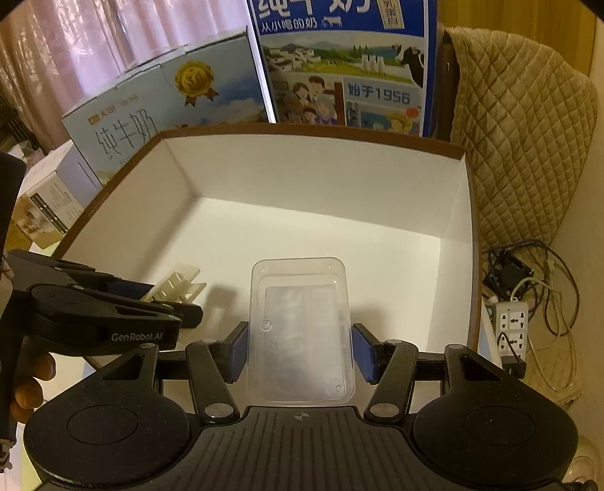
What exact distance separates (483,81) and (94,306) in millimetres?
518

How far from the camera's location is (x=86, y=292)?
12.3 centimetres

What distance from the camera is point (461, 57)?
10.58 inches

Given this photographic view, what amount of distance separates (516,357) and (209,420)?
0.558 metres

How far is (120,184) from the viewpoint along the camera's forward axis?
0.872 feet

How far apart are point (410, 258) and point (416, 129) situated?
0.156 m

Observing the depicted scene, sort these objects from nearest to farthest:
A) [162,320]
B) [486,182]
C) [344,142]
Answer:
[162,320] < [344,142] < [486,182]

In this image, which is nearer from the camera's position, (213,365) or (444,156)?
(213,365)

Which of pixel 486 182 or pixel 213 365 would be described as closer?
pixel 213 365

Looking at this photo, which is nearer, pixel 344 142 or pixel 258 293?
pixel 258 293

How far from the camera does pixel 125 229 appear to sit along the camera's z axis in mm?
288

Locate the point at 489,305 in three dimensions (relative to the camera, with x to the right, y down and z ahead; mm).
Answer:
(395, 94, 493)

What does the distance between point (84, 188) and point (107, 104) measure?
0.673 feet

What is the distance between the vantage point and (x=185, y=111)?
0.967 ft

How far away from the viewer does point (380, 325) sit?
0.244m

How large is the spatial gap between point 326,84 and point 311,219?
0.175 m

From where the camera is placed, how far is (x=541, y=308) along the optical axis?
50.6 cm

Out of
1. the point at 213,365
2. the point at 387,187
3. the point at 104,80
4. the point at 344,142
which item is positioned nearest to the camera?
the point at 213,365

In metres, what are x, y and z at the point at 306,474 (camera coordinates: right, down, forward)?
(0.001, 0.038, 0.039)

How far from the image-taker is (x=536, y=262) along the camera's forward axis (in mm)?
553

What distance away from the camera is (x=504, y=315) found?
0.440 m

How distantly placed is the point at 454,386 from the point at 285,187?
279mm

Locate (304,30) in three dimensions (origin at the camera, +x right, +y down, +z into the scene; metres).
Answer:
(0.002, -0.270, 0.250)
